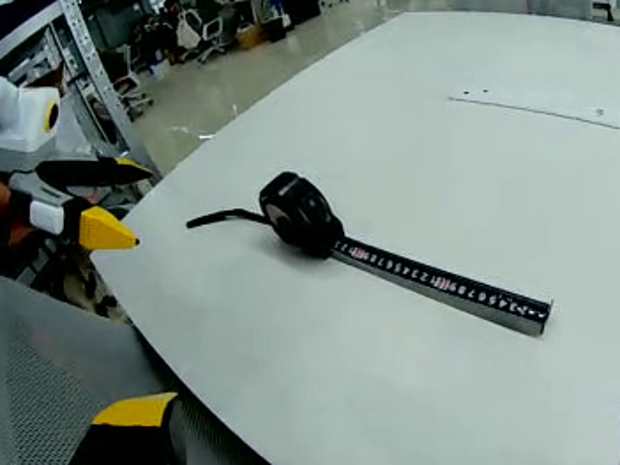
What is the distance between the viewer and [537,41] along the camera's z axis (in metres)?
0.674

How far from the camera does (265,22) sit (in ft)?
14.989

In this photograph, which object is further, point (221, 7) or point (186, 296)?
point (221, 7)

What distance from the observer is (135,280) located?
0.523m

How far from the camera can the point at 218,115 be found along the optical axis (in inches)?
126.98

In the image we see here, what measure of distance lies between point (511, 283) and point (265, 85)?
3.416 meters

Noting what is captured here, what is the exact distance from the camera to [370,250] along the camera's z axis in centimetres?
38.4

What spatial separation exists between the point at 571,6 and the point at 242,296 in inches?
46.21

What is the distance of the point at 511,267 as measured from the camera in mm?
321

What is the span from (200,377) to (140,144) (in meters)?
0.970

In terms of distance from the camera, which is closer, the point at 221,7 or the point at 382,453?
the point at 382,453

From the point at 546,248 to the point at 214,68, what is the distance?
511.2 centimetres

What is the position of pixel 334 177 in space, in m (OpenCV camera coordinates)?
(0.034, -0.076, 0.518)

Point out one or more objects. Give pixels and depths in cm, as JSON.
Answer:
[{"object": "case", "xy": [302, 213], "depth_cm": 39.0}]

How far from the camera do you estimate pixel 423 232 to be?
0.393 meters

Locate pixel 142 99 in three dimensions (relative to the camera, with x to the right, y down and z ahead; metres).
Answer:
(-2.372, -1.748, 4.562)

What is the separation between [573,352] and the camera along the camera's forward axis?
0.790 feet

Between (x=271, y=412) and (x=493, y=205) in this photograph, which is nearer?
(x=271, y=412)
